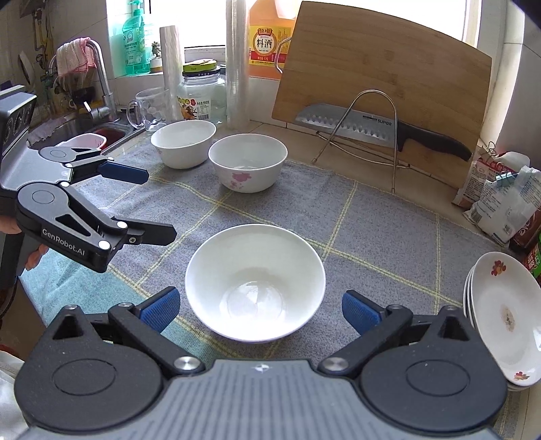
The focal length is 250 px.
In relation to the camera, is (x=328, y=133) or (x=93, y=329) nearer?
(x=93, y=329)

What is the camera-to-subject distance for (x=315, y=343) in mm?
208

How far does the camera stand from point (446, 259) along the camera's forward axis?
0.892ft

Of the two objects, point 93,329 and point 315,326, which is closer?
point 93,329

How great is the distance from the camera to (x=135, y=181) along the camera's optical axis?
246 millimetres

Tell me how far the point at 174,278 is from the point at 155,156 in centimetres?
28.0

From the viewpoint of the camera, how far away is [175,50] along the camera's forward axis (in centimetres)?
43.6

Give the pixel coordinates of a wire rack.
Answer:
[393,135]

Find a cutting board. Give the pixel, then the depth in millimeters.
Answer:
[382, 84], 316 millimeters

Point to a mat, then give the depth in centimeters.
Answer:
(372, 216), 32.6 centimeters

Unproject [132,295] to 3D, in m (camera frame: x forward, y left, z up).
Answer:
(0.234, 0.135, -0.066)

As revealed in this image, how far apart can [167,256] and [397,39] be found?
472 mm

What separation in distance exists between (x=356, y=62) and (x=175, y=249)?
39.2 cm

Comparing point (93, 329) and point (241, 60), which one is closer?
point (93, 329)

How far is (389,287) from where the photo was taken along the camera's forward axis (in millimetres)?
247

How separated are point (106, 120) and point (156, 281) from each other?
24.62 inches

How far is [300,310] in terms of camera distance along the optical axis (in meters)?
0.195

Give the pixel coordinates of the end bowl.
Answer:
(183, 143)

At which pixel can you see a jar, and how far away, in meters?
[201, 96], 0.448 meters

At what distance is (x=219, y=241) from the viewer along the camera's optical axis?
22.1 cm

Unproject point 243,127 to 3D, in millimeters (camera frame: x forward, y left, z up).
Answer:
(513, 39, 227)

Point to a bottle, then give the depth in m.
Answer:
(268,37), 0.401 m

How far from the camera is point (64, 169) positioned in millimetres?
162
